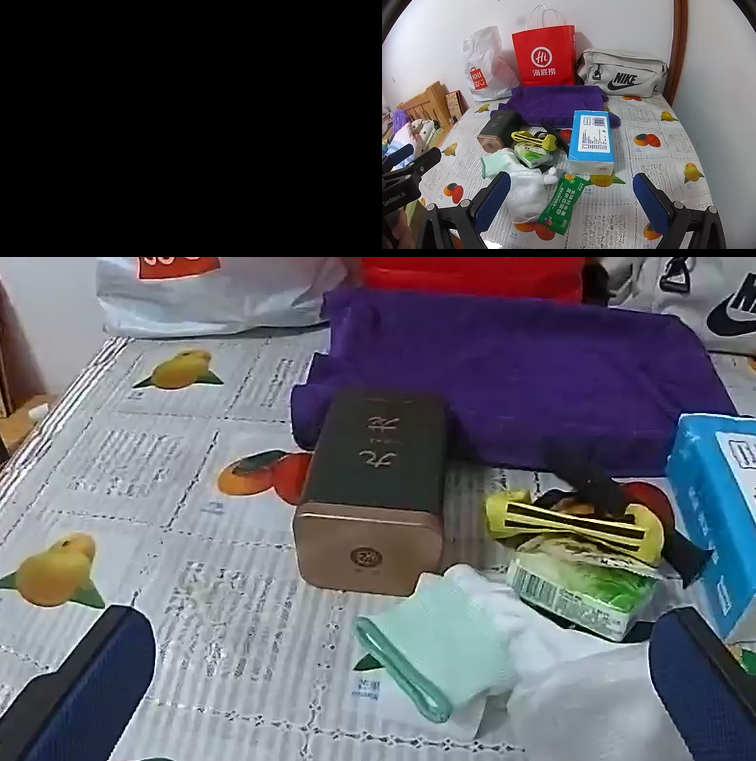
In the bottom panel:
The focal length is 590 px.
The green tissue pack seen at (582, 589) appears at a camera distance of 11.3 inches.
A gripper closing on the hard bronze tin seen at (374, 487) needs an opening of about 3.0 inches.
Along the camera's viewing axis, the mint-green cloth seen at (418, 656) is 10.4 inches out.
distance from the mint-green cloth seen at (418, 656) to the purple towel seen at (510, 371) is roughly 12.4 inches
